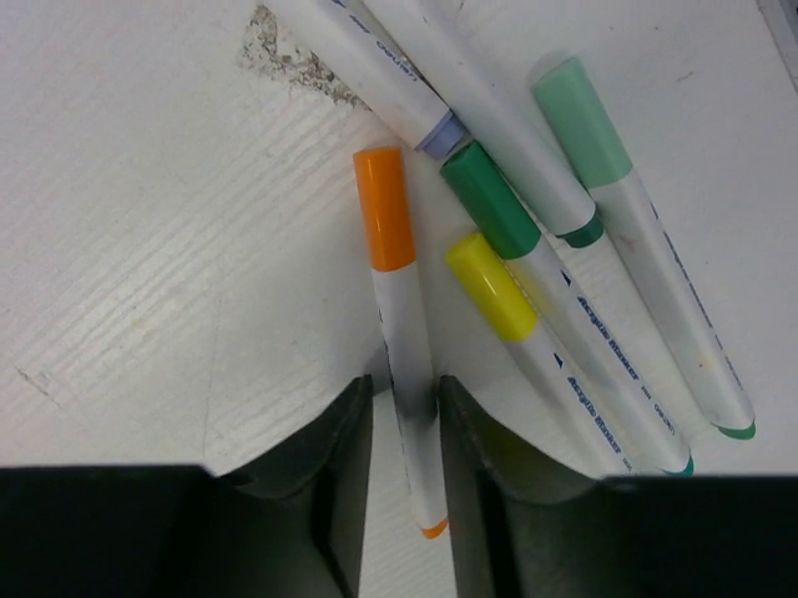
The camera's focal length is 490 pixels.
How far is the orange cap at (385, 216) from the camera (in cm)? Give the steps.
True size ~ 3.0 cm
Opposite edges: (376, 150), (393, 269)
Size in the image = sqrt((393 - 376)**2 + (269 - 150)**2) = 120 px
Depth = focal length * true size / size in the image = 490 * 3.0 / 120 = 12.2 cm
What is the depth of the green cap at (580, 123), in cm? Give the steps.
True size ~ 3.1 cm
Opposite edges: (553, 70), (610, 182)
Size in the image = sqrt((610 - 553)**2 + (182 - 70)**2) = 126 px
Depth = focal length * true size / size in the image = 490 * 3.1 / 126 = 12.1 cm
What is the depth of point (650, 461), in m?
0.154
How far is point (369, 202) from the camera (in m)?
0.122
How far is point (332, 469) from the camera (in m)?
0.080
